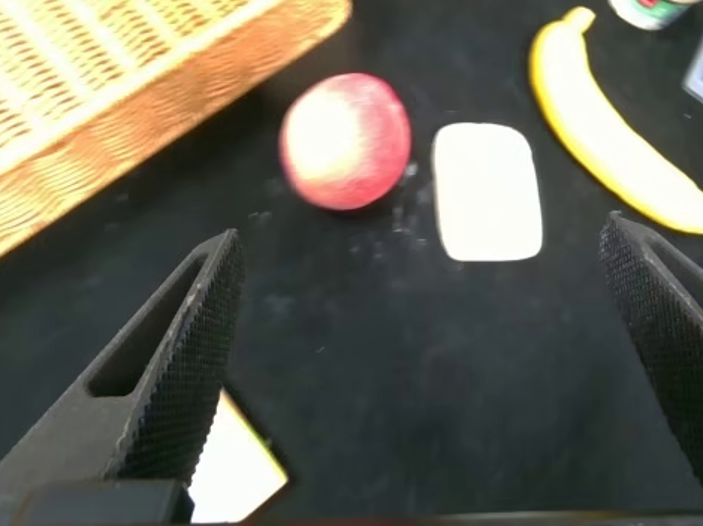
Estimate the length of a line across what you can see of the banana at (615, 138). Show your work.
True size ~ 15.5 cm
Opposite edges: (546, 27), (669, 225)
Size in pixels = sqrt((669 - 546)**2 + (225 - 27)**2) = 233 px
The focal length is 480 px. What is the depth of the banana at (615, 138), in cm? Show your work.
Distance from the camera = focal length * true size / size in pixels = 480 * 15.5 / 233 = 31.9 cm
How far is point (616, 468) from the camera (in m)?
0.295
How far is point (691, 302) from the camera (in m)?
0.090
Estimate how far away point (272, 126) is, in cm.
29.7
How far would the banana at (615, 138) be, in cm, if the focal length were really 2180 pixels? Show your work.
Distance from the camera = focal length * true size / size in pixels = 2180 * 15.5 / 233 = 145.0 cm
